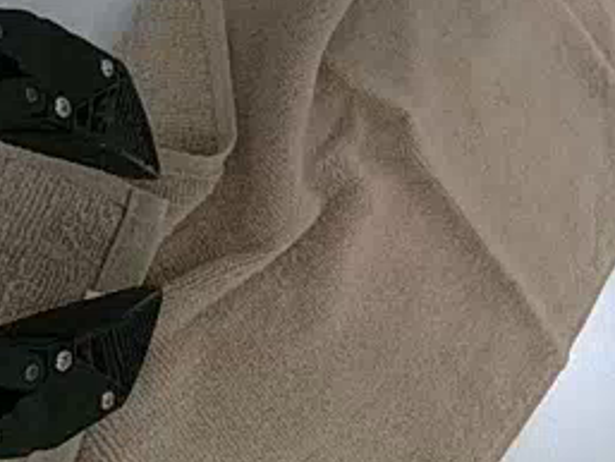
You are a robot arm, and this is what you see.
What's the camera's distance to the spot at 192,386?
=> Close to 22.5 cm.
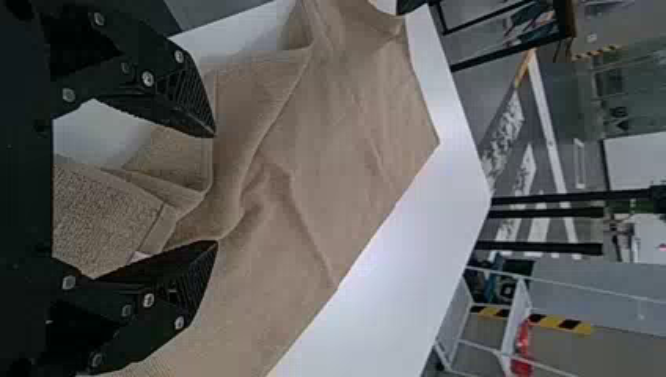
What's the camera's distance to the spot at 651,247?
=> Close to 870.2 cm.
